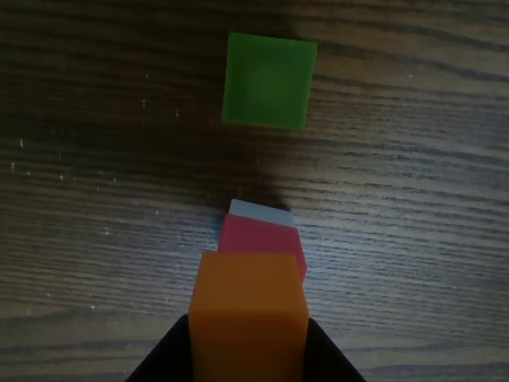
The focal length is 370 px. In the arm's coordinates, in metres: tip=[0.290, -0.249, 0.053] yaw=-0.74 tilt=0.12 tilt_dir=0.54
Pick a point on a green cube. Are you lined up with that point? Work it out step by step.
Green cube: at (270, 79)
Where the gripper would land: (243, 339)
Gap right in the image ≈ 0.007 m
Gap up in the image ≈ 0.065 m
Image right, in the arm's axes = (cos(yaw), sin(yaw)) = (cos(-0.74), sin(-0.74)) = (0.738, -0.674)
Image up, in the arm's axes = (-sin(yaw), cos(yaw)) = (0.674, 0.738)
Move = gap right · image right + gap up · image up = 0.007 · (0.738, -0.674) + 0.065 · (0.674, 0.738) = (0.049, 0.043) m
Target = tip + move = (0.290, -0.249) + (0.049, 0.043) = (0.339, -0.206) m
Length of the move = √(0.049² + 0.043²) = 0.065 m
Lined up (within 0.02 m)? 0.065 ≥ 0.02, so no
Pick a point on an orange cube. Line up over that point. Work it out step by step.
Orange cube: at (247, 322)
Where the gripper would land: (243, 339)
Gap right in the image ≈ 0.001 m
Gap up in the image ≈ 0.015 m
Image right, in the arm's axes = (cos(yaw), sin(yaw)) = (cos(-0.74), sin(-0.74)) = (0.738, -0.674)
Image up, in the arm's axes = (-sin(yaw), cos(yaw)) = (0.674, 0.738)
Move = gap right · image right + gap up · image up = 0.001 · (0.738, -0.674) + 0.015 · (0.674, 0.738) = (0.011, 0.010) m
Target = tip + move = (0.290, -0.249) + (0.011, 0.010) = (0.301, -0.239) m
Length of the move = √(0.011² + 0.010²) = 0.015 m
Lined up before the move (within 0.02 m)? 0.015 < 0.02, so yes
